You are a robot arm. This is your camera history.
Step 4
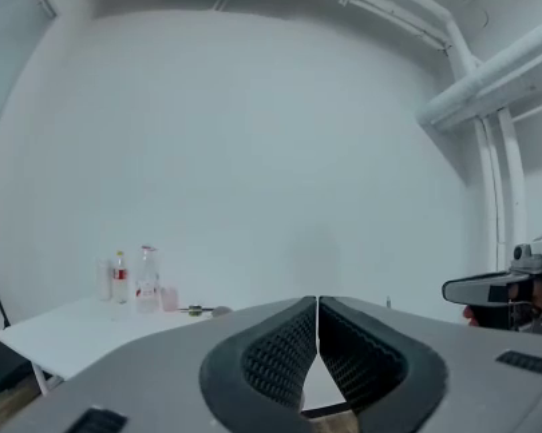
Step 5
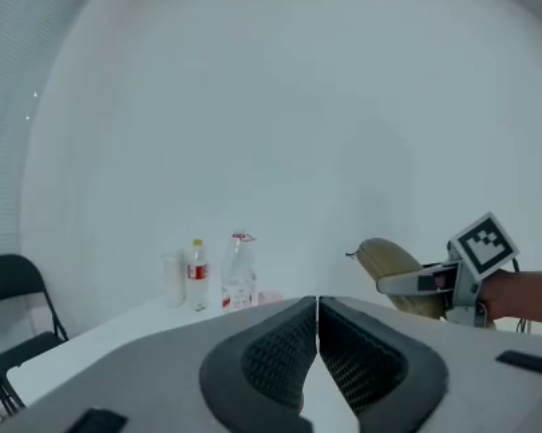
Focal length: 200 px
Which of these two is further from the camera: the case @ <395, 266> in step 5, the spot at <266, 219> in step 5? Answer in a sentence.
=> The spot at <266, 219> in step 5 is farther.
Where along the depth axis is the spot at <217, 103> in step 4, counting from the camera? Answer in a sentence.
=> It's 105.2 cm away.
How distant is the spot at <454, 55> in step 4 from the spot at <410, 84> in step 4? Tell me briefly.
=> ~47.0 cm
